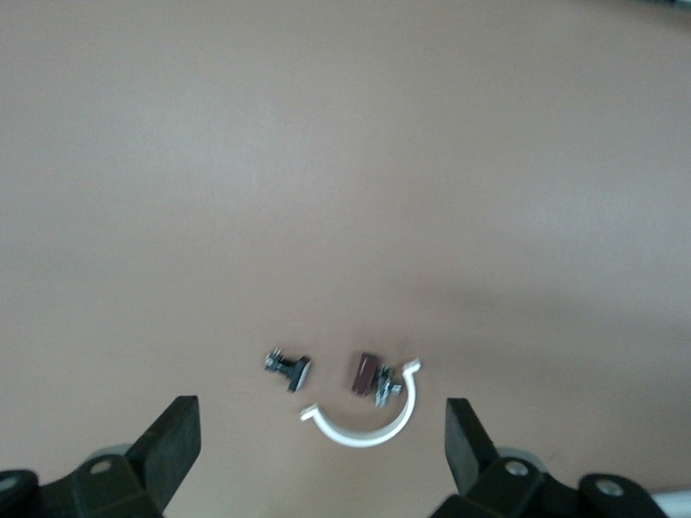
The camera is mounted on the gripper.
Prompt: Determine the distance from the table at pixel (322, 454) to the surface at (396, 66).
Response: Roughly 60 centimetres.

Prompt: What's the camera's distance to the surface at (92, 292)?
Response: Roughly 65 centimetres.

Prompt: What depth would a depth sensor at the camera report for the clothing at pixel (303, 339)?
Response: This photo doesn't show any clothing.

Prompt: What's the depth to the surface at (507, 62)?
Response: Roughly 59 centimetres.

